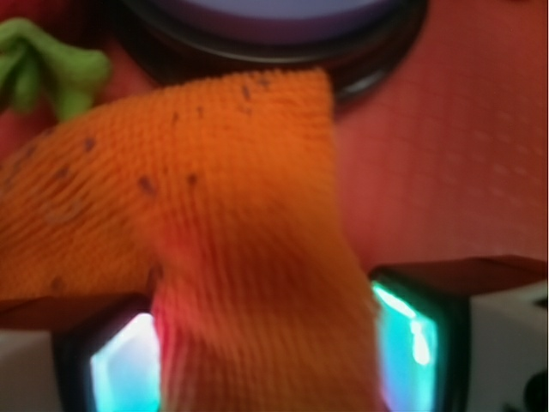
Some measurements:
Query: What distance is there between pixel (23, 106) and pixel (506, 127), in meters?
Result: about 0.123 m
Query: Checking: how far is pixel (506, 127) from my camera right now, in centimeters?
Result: about 7.4 cm
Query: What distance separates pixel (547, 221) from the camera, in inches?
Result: about 2.9 in
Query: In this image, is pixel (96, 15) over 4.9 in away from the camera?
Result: no
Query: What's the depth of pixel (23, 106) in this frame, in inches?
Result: about 2.3 in
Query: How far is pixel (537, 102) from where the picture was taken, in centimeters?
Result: about 7.5 cm
